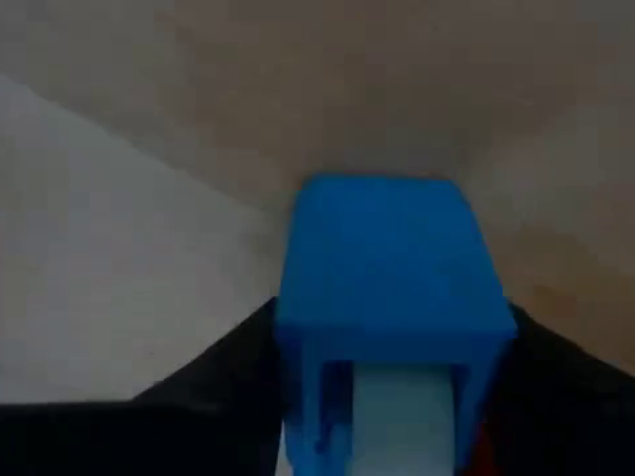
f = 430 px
> camera to the spot at pixel (634, 187) distance pls
Roughly is fine. Answer in a sentence.
The spot at pixel (634, 187) sits 10 cm from the camera.
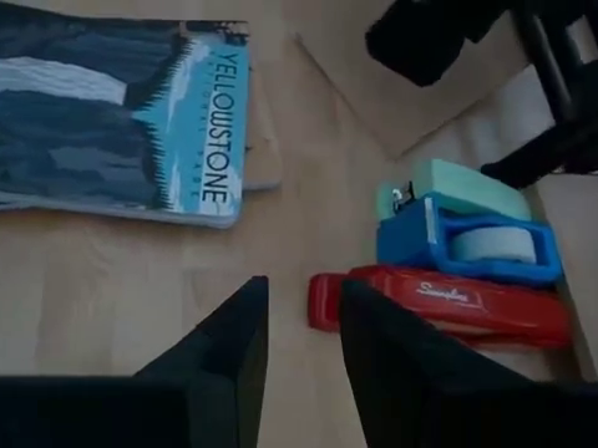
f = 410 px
> camera to the spot at pixel (111, 336) distance pls
Roughly is fine. Answer in a sentence.
The spot at pixel (111, 336) sits 24 cm from the camera.
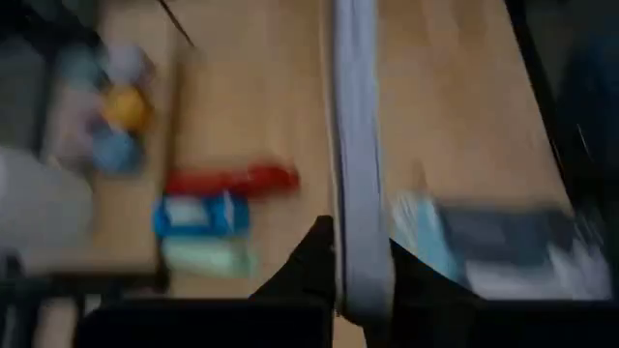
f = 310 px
> camera to the spot at pixel (258, 71) distance pls
Roughly is fine. Answer in a sentence.
The spot at pixel (258, 71) sits 51 cm from the camera.
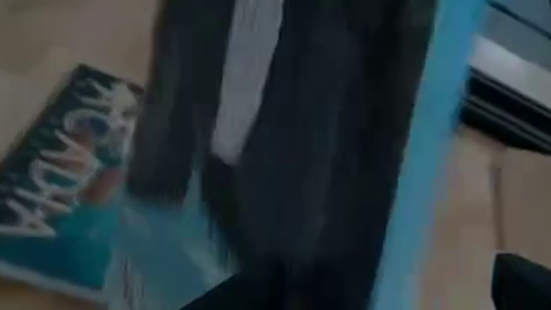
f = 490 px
> camera to the spot at pixel (463, 221) distance pls
Roughly is fine. Answer in a sentence.
The spot at pixel (463, 221) sits 40 cm from the camera.
